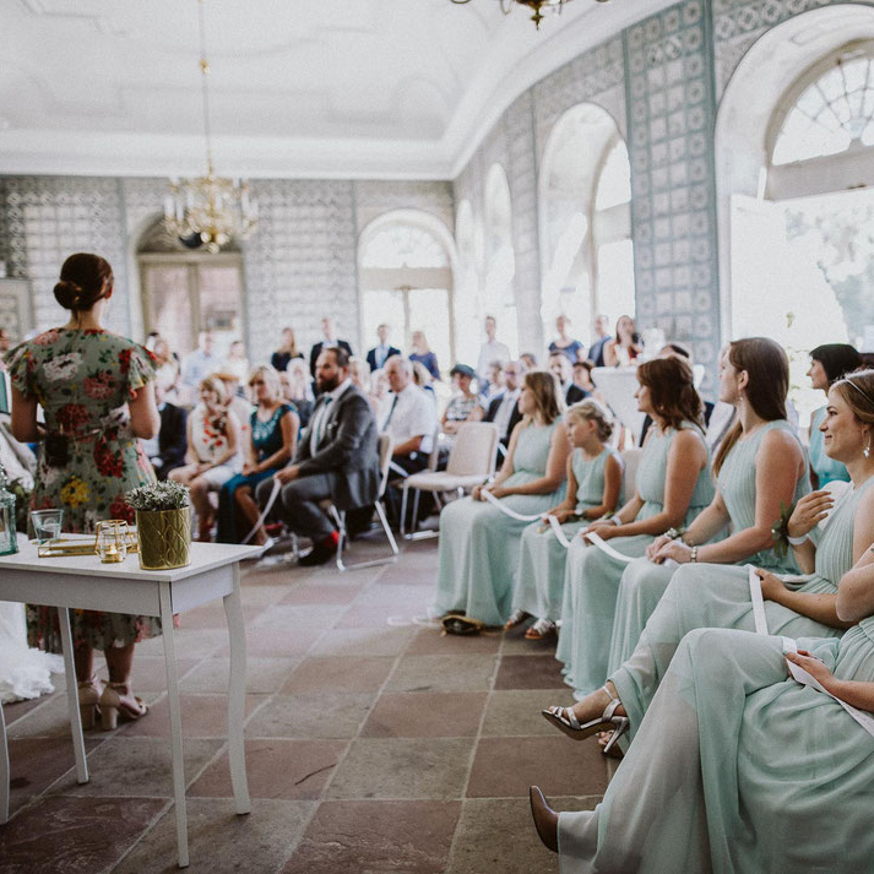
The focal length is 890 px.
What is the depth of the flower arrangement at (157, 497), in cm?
246.9
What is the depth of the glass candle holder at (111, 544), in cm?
260.0
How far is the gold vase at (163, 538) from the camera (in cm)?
244.5
